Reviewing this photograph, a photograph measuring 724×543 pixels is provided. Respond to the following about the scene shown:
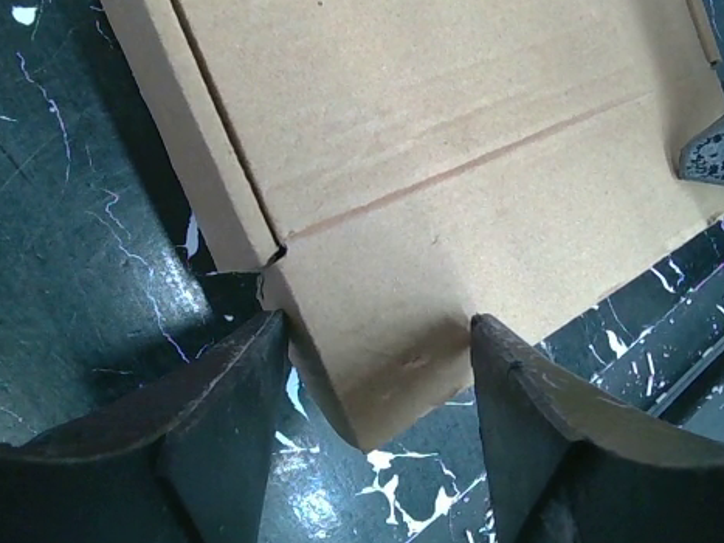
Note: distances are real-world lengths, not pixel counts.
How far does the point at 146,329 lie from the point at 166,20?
0.280 feet

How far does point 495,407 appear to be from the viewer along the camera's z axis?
0.117 metres

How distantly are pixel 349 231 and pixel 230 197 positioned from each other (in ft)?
0.092

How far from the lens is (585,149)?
17.6 cm

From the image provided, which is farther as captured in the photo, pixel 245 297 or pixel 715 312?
pixel 715 312

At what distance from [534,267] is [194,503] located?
0.111 meters

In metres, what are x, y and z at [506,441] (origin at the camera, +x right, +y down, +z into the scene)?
(0.026, 0.030, 0.107)

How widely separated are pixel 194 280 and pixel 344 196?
63 mm

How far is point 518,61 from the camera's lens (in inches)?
6.59

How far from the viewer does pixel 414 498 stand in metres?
0.206

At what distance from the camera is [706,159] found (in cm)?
18.4

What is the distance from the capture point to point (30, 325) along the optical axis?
0.161m

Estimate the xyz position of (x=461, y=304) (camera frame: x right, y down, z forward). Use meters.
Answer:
(0.025, 0.008, 0.152)

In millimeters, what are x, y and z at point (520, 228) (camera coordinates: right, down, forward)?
(43, -12, 162)

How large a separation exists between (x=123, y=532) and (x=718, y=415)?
284 mm

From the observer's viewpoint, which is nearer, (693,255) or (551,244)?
(551,244)

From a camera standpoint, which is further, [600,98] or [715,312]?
[715,312]

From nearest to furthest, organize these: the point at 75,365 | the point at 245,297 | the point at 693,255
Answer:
the point at 75,365
the point at 245,297
the point at 693,255

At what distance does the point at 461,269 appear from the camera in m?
0.153

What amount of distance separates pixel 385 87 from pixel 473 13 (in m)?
0.038

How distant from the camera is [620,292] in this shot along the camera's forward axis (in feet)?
0.828

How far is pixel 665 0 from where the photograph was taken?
19.8cm

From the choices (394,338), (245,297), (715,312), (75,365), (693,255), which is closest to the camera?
(394,338)
